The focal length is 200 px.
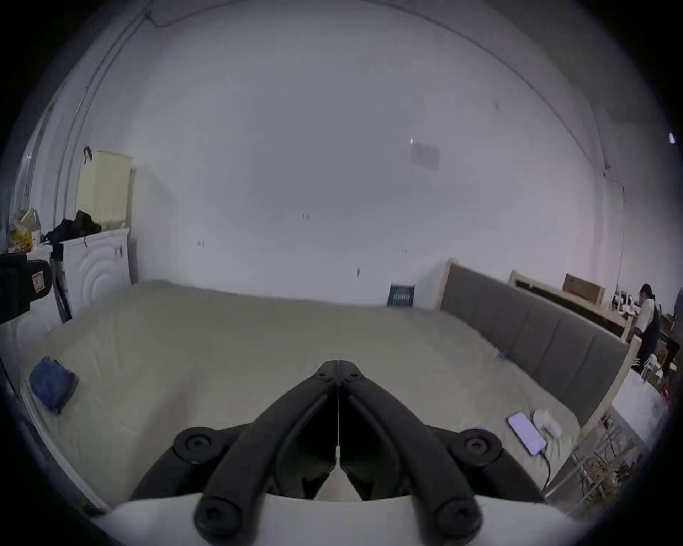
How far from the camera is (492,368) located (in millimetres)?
576

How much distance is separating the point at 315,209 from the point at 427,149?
82.0cm

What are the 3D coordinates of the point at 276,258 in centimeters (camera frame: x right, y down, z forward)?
(-37.1, -8.6, 111.9)

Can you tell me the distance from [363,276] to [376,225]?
0.311 m

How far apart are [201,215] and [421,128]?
1.482m

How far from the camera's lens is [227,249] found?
106.7 centimetres

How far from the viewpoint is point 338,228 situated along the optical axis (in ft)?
3.694

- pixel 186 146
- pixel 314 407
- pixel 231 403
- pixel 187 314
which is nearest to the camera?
pixel 314 407

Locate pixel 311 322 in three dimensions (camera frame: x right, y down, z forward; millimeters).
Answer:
(-136, 223, 894)

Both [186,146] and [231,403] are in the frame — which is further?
[186,146]

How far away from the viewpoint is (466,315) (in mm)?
952

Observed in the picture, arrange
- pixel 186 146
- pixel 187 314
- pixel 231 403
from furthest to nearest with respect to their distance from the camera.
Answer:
pixel 186 146 → pixel 187 314 → pixel 231 403

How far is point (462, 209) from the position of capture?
1188mm

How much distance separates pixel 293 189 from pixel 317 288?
584 mm

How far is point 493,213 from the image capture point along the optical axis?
1224 millimetres

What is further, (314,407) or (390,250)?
(390,250)

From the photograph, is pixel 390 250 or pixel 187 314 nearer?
pixel 187 314

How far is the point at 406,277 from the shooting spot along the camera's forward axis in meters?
1.251

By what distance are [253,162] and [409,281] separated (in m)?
1.201

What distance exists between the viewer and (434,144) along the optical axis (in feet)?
3.472

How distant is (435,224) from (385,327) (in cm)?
74.4

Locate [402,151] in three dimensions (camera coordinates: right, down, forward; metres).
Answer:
(0.371, -0.742, 1.055)

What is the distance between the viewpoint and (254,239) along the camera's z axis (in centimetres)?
107.6
